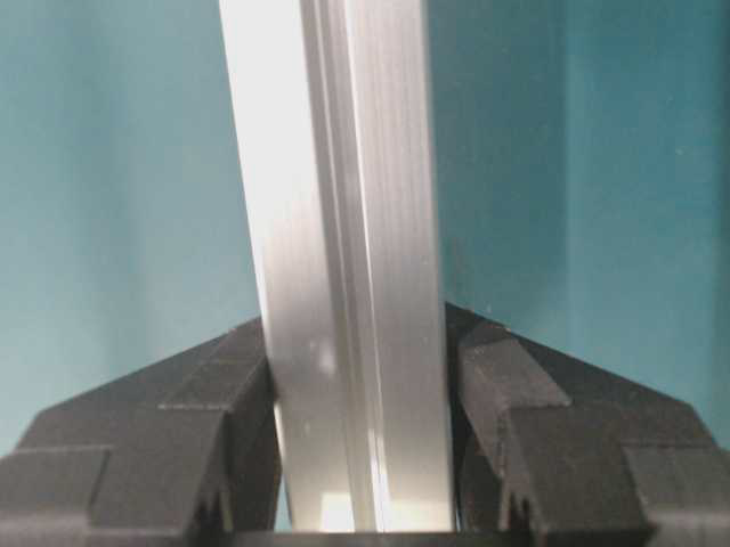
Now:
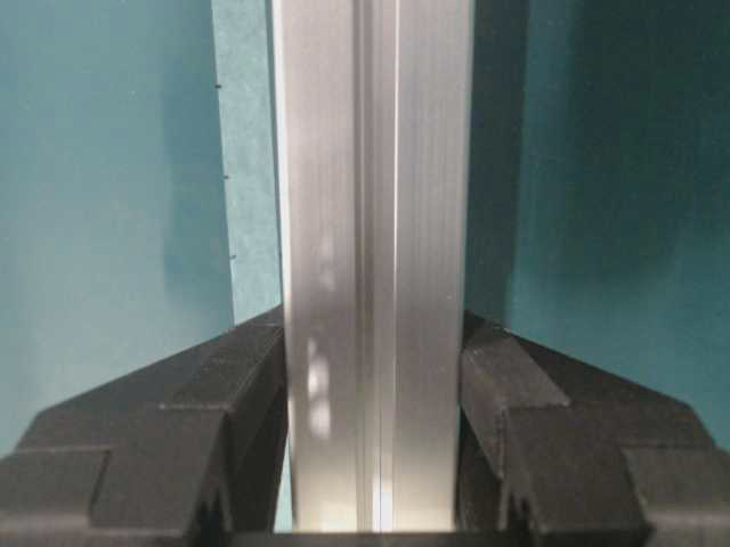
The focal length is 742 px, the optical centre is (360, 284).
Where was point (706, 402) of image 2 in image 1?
[610, 267]
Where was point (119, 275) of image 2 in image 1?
[197, 199]
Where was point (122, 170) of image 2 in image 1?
[196, 128]
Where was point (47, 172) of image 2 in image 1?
[148, 132]
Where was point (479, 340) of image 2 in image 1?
on the gripper
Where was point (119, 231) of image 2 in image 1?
[196, 169]
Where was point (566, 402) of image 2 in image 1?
on the gripper
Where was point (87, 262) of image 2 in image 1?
[176, 191]
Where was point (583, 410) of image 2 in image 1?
on the gripper
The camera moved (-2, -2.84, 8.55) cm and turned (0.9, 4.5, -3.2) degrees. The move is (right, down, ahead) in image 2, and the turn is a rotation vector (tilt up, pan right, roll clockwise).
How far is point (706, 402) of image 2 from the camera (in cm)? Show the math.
In image 1: (610, 267)
Lens distortion: small
Without the rotation = (610, 267) rotated by (-0.9, -4.5, 3.2) degrees = (547, 291)
Disparity in x = 547 - 706 = -159 px
Pixels from centre = 547 - 360 = 187 px
Depth = (focal length * move right - pixels from centre * move ahead) / disparity = (742 * (-2) - 187 * 8.55) / (-159) = (-1484 - 1598.85) / (-159) = -3082.85 / (-159) = 19.4 cm
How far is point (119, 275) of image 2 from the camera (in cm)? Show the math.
In image 1: (197, 199)
Lens distortion: small
Without the rotation = (197, 199) rotated by (-0.9, -4.5, 3.2) degrees = (140, 198)
Disparity in y = 198 - 275 = -77 px
Pixels from centre = 198 - 284 = -86 px
Depth = (focal length * move down - pixels from centre * move ahead) / disparity = (742 * (-2.84) - (-86) * 8.55) / (-77) = (-2107.28 - (-735.3)) / (-77) = -1371.98 / (-77) = 17.8 cm
